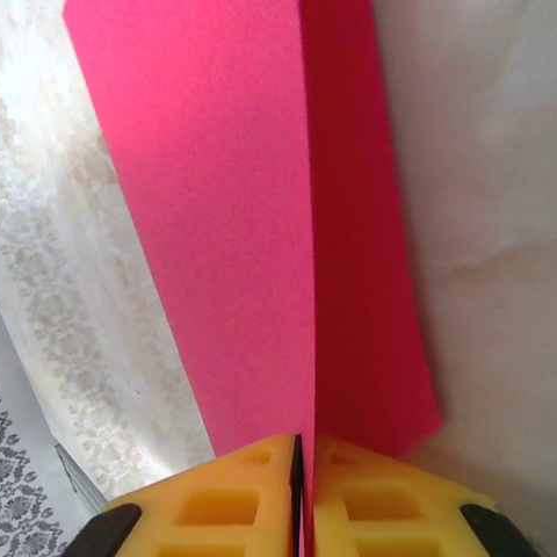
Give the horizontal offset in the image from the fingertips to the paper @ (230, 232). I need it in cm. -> 1.6 cm left
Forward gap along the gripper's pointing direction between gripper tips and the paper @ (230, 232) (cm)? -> 2.8 cm
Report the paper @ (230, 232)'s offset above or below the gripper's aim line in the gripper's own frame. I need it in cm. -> 3.8 cm up
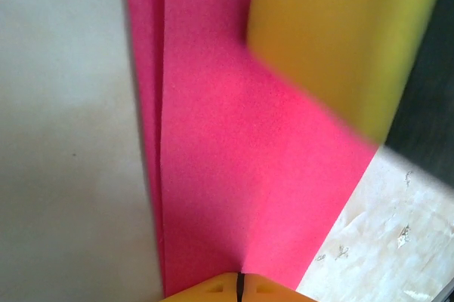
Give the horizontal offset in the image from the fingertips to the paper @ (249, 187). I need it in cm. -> 0.3 cm right
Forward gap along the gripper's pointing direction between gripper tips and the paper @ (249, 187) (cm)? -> 0.6 cm
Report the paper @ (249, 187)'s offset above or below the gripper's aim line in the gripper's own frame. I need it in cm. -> 3.3 cm up
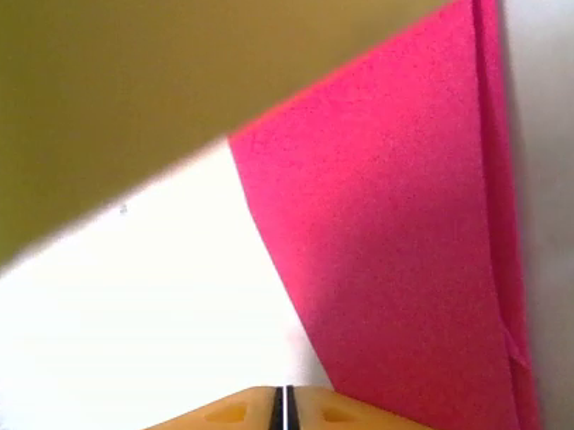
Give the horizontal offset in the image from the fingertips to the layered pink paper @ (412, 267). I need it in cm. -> 1.6 cm right
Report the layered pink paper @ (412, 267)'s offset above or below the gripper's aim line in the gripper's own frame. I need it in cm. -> 3.4 cm up
